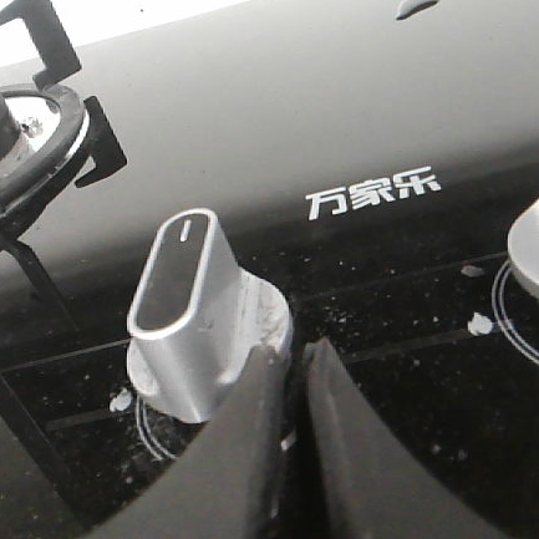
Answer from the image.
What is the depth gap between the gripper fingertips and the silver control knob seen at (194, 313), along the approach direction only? approx. 20 millimetres
